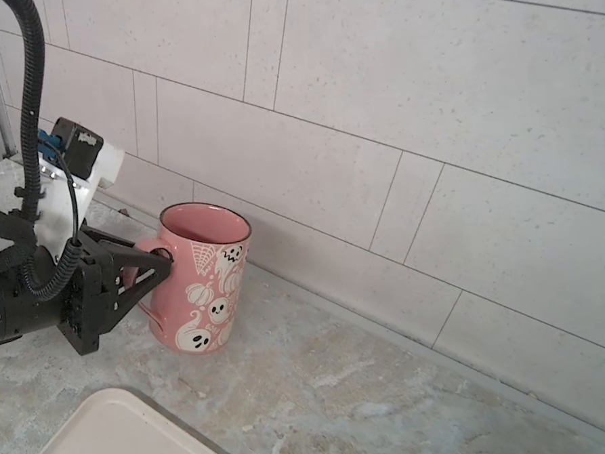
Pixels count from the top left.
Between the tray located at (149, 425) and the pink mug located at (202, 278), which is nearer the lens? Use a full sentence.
Of the tray located at (149, 425) and the pink mug located at (202, 278), the one nearer the lens is the pink mug.
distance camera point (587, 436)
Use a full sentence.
In this image, the depth of point (587, 436) is roughly 0.535 m.
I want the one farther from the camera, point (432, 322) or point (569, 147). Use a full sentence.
Of point (432, 322) and point (569, 147), the one farther from the camera is point (432, 322).
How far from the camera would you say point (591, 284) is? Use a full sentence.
The z-distance from the camera to point (591, 284) is 0.490 m.
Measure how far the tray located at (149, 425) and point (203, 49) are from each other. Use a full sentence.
The Euclidean distance from the tray located at (149, 425) to point (203, 49) measures 0.377 m.
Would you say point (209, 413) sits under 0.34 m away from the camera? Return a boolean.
false
